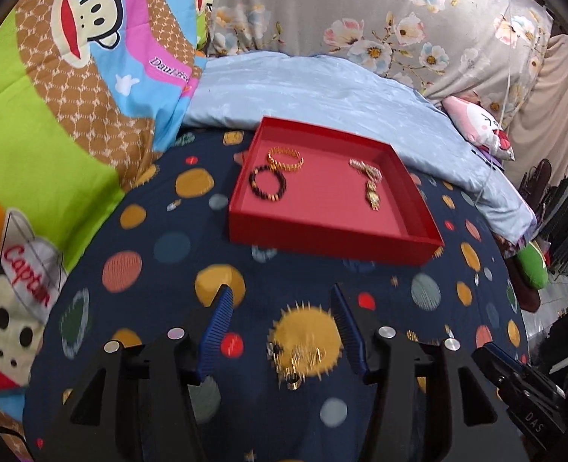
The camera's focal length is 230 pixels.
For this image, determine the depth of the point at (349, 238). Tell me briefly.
The depth of the point at (349, 238) is 221 mm.
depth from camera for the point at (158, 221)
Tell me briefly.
From the viewpoint of this photo, the point at (158, 221) is 244 mm away.
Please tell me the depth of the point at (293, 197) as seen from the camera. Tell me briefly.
From where the picture was taken, the point at (293, 197) is about 305 mm away.
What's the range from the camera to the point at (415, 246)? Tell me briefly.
In camera coordinates, the point at (415, 246) has a depth of 226 mm.
